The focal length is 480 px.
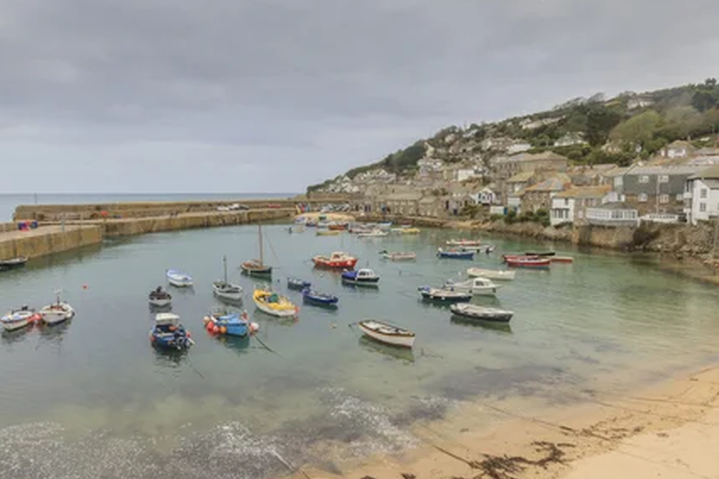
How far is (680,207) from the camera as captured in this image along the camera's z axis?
6705cm

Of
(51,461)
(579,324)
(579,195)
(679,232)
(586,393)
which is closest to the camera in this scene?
(51,461)

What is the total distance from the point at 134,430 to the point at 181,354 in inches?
319

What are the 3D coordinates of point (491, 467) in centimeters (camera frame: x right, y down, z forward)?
(375, 666, 1507)

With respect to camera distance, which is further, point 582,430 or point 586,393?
point 586,393

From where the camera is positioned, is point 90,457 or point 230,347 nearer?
point 90,457

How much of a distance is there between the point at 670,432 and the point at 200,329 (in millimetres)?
23150

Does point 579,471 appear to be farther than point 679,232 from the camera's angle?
No

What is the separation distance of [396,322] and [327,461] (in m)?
17.5

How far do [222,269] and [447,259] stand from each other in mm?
26608

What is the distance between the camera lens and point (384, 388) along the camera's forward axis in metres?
21.4

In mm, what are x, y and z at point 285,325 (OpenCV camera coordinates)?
(-4888, 5510, 30920)

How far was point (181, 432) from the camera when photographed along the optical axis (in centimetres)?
1674

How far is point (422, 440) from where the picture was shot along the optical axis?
16760mm

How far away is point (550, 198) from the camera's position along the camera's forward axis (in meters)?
82.7

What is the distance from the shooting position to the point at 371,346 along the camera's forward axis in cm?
2729

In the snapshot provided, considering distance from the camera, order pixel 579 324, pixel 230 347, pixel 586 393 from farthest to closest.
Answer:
pixel 579 324 → pixel 230 347 → pixel 586 393

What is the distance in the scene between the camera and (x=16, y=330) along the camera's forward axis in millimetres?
27637

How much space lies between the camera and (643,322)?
110 feet

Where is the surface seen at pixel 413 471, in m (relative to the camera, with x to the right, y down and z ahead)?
(1.49, 6.80, 14.88)

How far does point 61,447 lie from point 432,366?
16.1 meters

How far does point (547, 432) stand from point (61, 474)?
15702 mm

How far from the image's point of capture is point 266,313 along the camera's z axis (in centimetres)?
3295
